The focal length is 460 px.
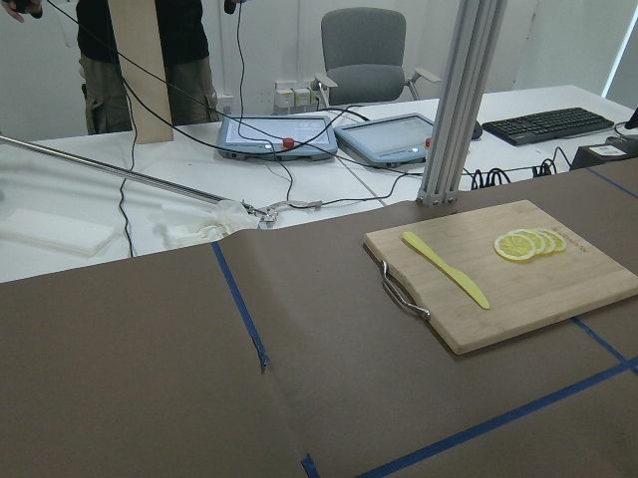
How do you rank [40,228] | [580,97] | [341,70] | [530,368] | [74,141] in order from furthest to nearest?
1. [341,70]
2. [580,97]
3. [74,141]
4. [40,228]
5. [530,368]

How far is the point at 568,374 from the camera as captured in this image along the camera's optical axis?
0.533 meters

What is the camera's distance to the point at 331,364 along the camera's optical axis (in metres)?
0.525

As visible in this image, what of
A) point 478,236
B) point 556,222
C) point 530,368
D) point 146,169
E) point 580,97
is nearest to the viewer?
point 530,368

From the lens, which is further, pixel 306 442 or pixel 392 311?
pixel 392 311

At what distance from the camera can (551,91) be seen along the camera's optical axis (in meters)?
1.745

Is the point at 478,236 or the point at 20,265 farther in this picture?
the point at 20,265

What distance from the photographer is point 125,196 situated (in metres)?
0.972

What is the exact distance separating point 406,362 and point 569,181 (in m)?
0.618

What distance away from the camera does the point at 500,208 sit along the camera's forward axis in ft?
2.588

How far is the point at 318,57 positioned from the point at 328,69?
47.5 cm

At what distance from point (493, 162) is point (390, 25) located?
1324mm

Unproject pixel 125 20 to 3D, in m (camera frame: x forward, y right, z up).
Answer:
(1.013, -0.426, 0.486)

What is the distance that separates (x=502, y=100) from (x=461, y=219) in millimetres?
1075

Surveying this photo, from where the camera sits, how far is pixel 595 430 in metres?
0.475

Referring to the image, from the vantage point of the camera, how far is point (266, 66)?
2.571 metres

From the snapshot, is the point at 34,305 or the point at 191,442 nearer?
the point at 191,442

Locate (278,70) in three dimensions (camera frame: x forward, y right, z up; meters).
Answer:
(2.610, -0.230, 0.966)

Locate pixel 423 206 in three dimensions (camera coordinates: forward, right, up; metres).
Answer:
(0.799, 0.178, 0.061)

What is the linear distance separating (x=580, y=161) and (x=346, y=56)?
4.543 feet

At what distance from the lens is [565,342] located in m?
0.572

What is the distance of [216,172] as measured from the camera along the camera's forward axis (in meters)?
1.083

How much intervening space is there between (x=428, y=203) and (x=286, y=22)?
2.041m
